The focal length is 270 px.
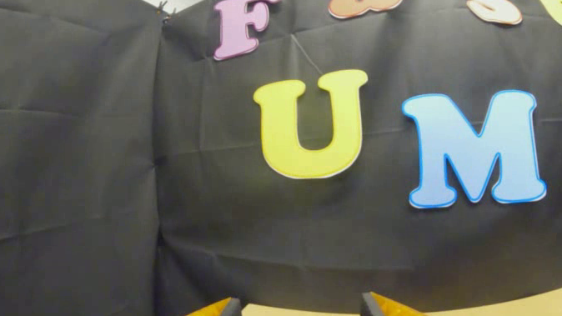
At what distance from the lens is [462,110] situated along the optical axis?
1.904ft

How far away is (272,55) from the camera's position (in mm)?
872

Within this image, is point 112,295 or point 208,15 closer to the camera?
point 112,295

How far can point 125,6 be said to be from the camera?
93.0 centimetres

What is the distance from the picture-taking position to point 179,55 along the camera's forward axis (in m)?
1.05

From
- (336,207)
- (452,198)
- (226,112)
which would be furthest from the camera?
(226,112)

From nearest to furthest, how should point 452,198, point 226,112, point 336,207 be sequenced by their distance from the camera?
point 452,198 < point 336,207 < point 226,112

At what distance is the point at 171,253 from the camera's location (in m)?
0.93

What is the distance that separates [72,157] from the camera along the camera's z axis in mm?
697

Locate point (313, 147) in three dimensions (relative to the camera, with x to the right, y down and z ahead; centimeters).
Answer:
(9.6, -3.4, 77.5)

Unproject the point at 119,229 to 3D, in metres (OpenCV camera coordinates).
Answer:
(-0.600, 0.282, 0.821)

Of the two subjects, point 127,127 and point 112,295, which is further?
point 127,127

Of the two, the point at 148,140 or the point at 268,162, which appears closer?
the point at 268,162

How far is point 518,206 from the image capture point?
47.0 centimetres

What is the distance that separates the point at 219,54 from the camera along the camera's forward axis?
3.237ft

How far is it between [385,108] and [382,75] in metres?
0.12

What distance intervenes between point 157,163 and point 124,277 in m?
0.54

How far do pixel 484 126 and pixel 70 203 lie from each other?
1.24m

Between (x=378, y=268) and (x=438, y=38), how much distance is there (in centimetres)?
77.1

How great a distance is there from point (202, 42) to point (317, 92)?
62.1 centimetres

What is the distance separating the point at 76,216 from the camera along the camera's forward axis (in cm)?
66.4

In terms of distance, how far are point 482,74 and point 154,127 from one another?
1221 millimetres

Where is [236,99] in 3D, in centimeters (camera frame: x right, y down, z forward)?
(-15.7, -23.3, 90.6)
